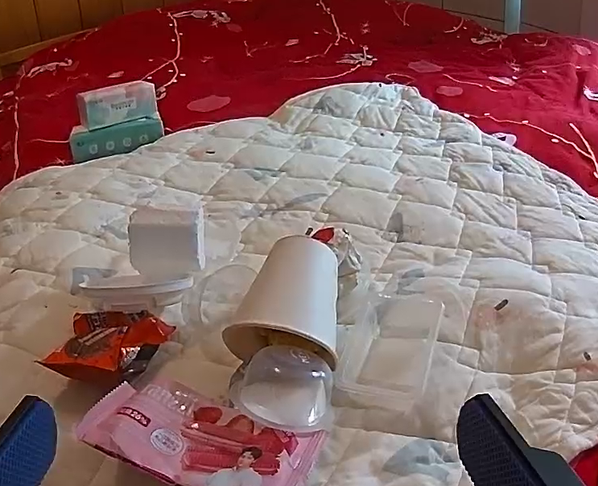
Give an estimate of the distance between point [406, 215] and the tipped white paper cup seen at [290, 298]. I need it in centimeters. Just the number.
24.6
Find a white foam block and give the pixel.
[167, 237]
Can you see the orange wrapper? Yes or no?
Yes
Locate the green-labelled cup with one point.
Not in view
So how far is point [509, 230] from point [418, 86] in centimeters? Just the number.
60.5
